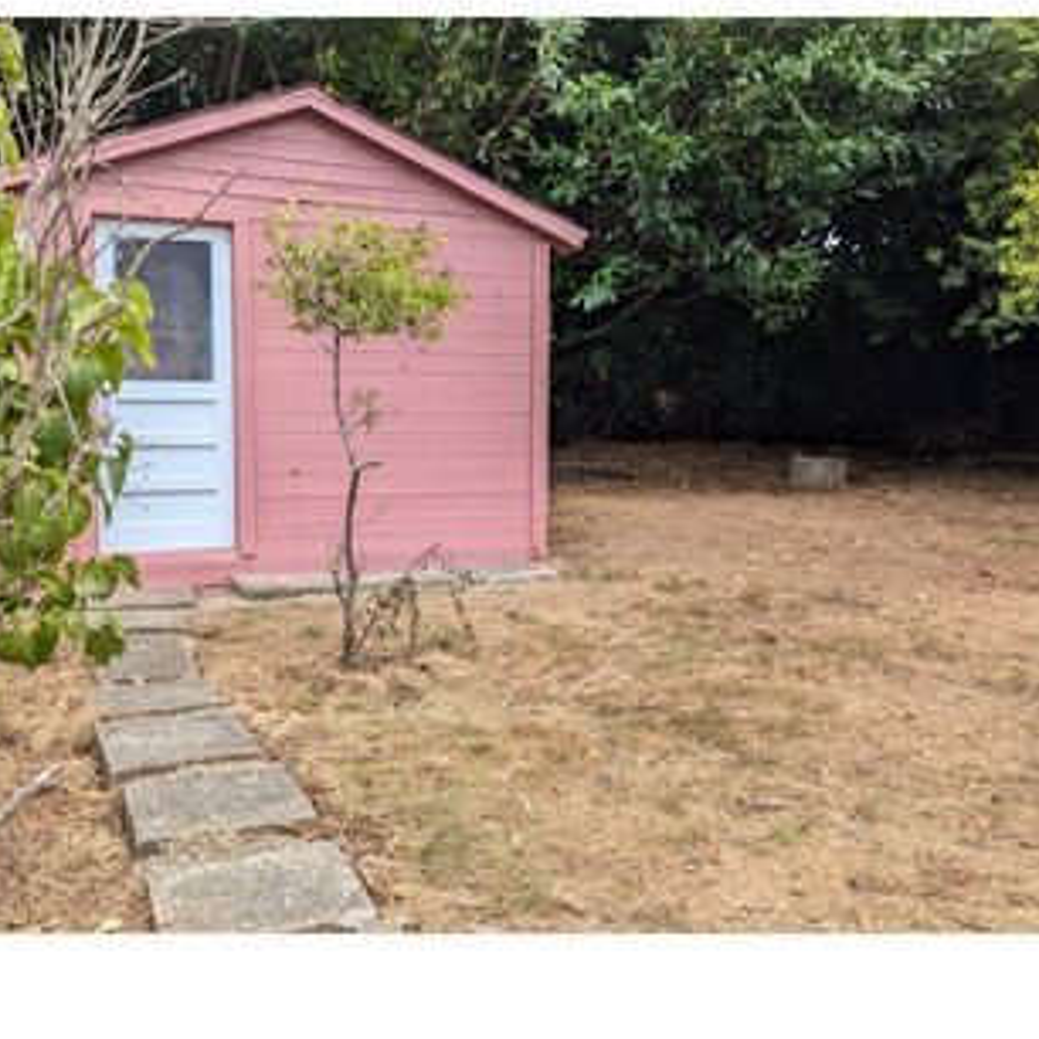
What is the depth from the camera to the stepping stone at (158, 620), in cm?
521.7
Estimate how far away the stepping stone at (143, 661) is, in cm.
457.0
